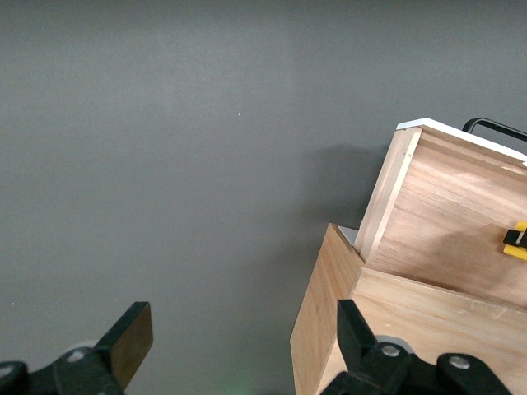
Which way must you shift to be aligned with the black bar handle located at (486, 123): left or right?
Going by the photo, right.
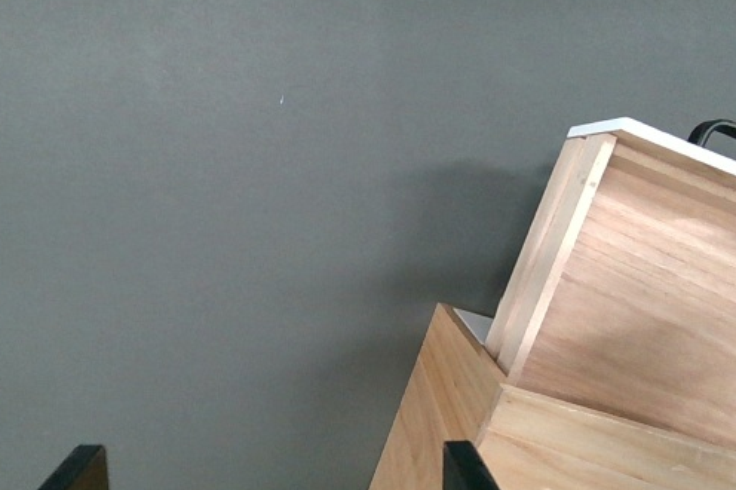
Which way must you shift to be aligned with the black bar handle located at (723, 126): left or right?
Going by the photo, right.
